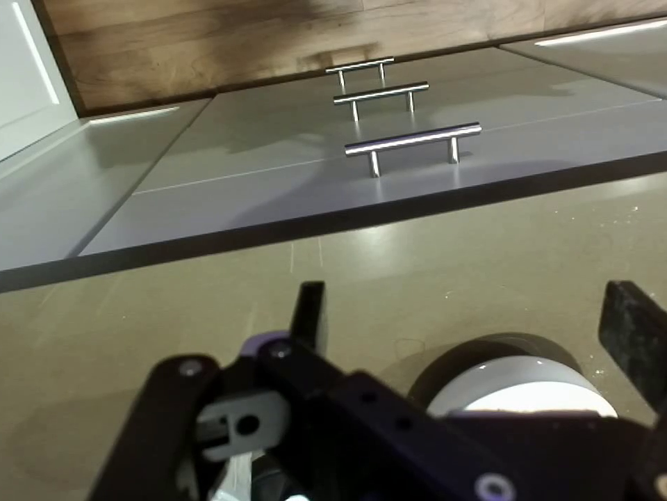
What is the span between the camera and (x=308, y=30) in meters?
1.204

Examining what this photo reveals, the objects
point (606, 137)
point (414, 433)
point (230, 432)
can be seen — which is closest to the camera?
point (414, 433)

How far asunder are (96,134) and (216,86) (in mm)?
432

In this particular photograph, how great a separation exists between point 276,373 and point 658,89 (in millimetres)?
636

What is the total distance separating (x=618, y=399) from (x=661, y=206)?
0.195 metres

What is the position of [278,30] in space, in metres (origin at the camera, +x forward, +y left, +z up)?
(1.202, 0.127, 0.512)

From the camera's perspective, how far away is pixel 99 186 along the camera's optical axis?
0.590 m

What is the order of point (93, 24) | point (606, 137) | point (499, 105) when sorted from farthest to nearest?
point (93, 24) → point (499, 105) → point (606, 137)

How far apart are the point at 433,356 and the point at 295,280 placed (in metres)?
0.139

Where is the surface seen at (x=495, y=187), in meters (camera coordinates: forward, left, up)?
(0.397, -0.129, 0.050)

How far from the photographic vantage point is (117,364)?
16.33 inches

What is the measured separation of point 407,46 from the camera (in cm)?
122.2

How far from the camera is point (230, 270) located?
1.262 feet

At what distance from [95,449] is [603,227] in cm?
45.9

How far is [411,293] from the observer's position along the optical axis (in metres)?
0.403

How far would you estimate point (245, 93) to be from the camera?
105.1 centimetres

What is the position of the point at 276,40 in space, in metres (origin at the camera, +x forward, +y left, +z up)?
(1.210, 0.131, 0.491)

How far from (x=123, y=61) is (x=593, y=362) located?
46.42 inches

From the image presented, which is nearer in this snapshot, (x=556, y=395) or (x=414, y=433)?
(x=414, y=433)

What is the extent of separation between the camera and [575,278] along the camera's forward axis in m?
0.405

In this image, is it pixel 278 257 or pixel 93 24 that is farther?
pixel 93 24

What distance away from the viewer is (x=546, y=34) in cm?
121.5
